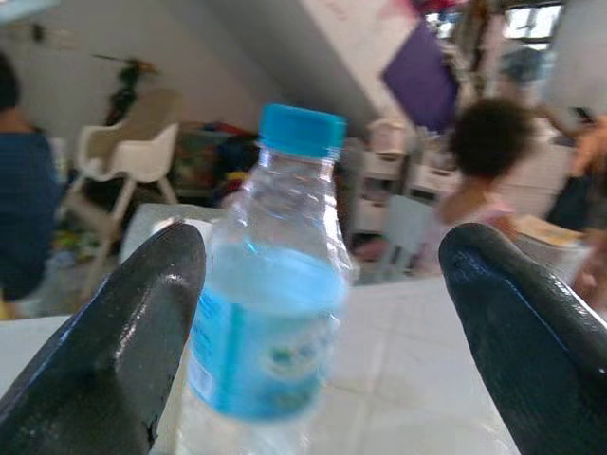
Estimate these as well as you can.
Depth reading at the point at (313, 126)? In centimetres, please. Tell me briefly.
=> The point at (313, 126) sits about 14.5 cm away.
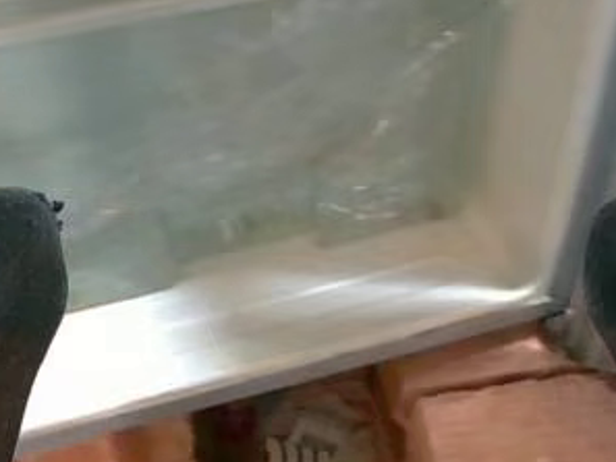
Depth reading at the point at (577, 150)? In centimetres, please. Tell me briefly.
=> The point at (577, 150) sits about 49.5 cm away.
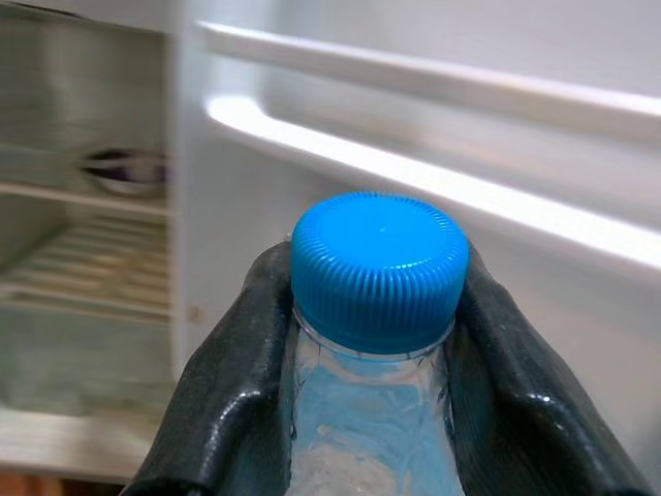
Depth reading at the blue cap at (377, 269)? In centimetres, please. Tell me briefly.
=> The blue cap at (377, 269) sits about 6.2 cm away.
